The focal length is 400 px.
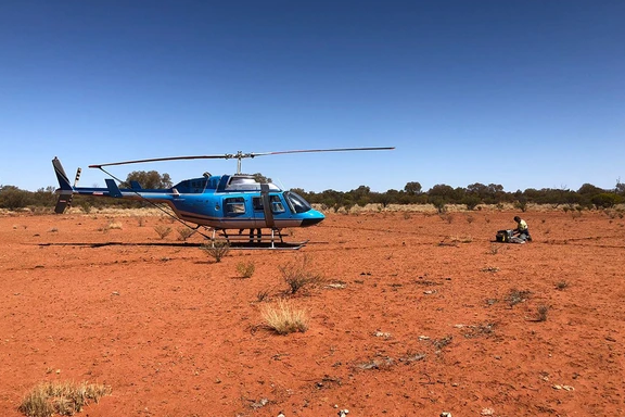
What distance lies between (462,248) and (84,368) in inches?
554

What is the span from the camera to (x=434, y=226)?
28819mm

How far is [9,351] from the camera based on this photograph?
575 cm

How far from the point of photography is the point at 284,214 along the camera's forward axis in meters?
16.3

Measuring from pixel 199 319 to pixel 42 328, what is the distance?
255cm

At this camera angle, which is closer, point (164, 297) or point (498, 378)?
point (498, 378)

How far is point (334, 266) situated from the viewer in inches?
480

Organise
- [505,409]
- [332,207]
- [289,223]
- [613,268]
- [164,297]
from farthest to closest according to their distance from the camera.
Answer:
[332,207] → [289,223] → [613,268] → [164,297] → [505,409]

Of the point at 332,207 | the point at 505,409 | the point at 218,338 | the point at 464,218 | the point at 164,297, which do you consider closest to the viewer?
the point at 505,409

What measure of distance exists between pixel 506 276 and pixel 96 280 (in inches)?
416

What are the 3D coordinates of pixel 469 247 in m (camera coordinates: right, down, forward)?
(6.40, 1.58, 16.41)

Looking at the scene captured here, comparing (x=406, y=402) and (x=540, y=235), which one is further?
(x=540, y=235)

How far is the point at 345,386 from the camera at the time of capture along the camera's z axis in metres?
4.65

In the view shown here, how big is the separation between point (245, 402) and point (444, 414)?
6.84ft

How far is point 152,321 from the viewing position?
7011 millimetres

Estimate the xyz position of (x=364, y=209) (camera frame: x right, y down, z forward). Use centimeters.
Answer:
(693, 9, 5392)

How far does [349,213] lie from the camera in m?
44.9

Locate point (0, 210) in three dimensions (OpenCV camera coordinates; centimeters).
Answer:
(-3645, 21, 4612)

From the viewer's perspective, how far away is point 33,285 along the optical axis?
32.2 ft

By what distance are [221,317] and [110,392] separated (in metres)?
2.72

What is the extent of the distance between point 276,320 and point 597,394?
162 inches

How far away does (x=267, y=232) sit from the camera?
26.1 m

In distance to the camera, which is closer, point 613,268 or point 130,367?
point 130,367
